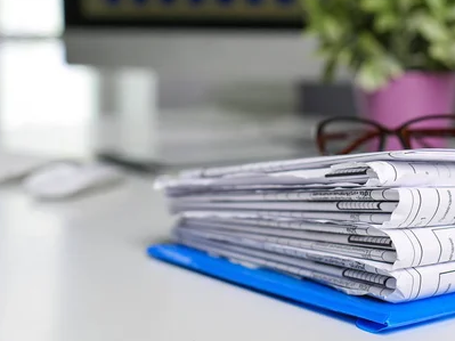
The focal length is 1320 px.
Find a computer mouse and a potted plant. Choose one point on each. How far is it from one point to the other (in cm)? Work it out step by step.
Computer mouse: pixel (70, 179), depth ≈ 127.0 cm
Potted plant: pixel (403, 27), depth ≈ 127.7 cm
Gap across the image ≈ 35.3 cm
Depth gap = 127.7 - 127.0 = 0.7 cm
Distance = √(gap across the image² + depth gap²) = √(35.3² + 0.7²) = 35.3 cm
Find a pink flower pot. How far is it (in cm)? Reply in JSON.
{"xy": [412, 100], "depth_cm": 128.4}
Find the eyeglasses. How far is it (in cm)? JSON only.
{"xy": [403, 136], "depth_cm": 97.8}
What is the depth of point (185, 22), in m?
1.53
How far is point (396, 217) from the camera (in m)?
0.84
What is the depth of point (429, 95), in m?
1.29
